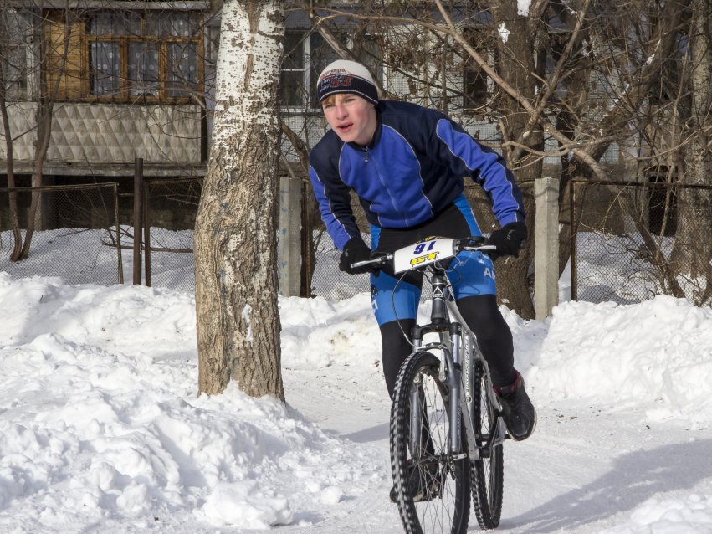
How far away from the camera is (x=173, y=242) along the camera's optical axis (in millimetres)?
36487

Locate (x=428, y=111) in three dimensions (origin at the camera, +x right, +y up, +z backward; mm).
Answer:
(310, 662, -8447)

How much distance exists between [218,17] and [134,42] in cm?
219

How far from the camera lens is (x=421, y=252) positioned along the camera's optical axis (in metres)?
7.59

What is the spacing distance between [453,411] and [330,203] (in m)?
1.71

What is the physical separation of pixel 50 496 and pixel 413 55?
16331 mm

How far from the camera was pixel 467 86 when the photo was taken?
29741 millimetres

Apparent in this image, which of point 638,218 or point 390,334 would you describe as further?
point 638,218

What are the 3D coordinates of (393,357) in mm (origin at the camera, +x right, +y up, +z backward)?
(161, -387, -8454)

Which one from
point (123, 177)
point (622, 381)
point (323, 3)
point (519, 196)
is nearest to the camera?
point (519, 196)

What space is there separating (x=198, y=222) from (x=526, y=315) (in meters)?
9.19

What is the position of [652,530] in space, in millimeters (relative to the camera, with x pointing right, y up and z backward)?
(1019, -905, -6820)

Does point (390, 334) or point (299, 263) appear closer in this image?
point (390, 334)

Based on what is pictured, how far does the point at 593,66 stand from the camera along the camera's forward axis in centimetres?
2224

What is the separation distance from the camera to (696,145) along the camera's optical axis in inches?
901

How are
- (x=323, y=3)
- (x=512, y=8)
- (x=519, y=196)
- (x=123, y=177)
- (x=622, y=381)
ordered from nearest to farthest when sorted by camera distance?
(x=519, y=196), (x=622, y=381), (x=512, y=8), (x=323, y=3), (x=123, y=177)

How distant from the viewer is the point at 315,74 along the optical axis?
33466 millimetres

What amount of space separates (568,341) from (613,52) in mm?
6406

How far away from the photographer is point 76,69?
41947 mm

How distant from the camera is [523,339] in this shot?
57.9 ft

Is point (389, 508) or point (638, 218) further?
point (638, 218)

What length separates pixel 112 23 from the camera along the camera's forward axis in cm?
4054

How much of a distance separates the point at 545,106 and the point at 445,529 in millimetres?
13290
